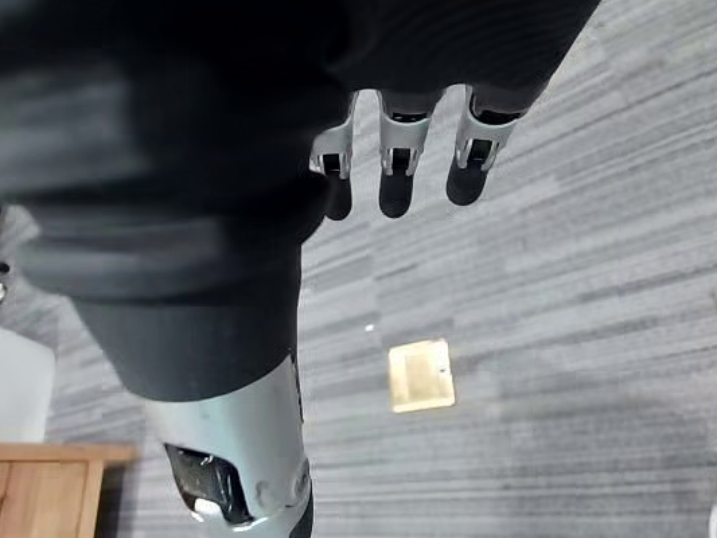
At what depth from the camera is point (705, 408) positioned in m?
0.466

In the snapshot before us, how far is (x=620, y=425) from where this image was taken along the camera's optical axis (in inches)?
19.98

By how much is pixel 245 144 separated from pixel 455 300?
0.674 meters

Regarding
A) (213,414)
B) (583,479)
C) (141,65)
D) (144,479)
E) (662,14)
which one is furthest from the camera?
(144,479)

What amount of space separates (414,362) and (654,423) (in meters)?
0.338

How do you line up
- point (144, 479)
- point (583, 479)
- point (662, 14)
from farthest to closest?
point (144, 479) > point (662, 14) > point (583, 479)

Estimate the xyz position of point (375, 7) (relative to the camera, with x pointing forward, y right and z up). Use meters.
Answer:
(0.054, 0.002, 0.033)

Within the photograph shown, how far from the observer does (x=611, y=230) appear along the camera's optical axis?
59.5 centimetres

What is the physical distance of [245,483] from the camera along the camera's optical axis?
0.072 meters

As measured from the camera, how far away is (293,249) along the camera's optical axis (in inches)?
2.45

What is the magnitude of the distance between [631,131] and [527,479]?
0.529 meters

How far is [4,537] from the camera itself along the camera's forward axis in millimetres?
736

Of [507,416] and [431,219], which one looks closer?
[507,416]

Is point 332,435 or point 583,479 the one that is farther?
point 332,435

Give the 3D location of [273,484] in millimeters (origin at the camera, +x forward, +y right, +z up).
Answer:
(74, -16, -41)

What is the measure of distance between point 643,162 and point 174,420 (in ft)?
2.349

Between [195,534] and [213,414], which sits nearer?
[213,414]

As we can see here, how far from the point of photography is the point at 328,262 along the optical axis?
0.896 m

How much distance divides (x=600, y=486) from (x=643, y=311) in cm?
23.1

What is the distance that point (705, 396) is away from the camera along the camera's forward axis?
1.540 feet

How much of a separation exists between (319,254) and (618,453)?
647 millimetres

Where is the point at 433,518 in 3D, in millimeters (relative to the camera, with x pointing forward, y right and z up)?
(587, 114, -376)

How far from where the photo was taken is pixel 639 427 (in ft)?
1.628
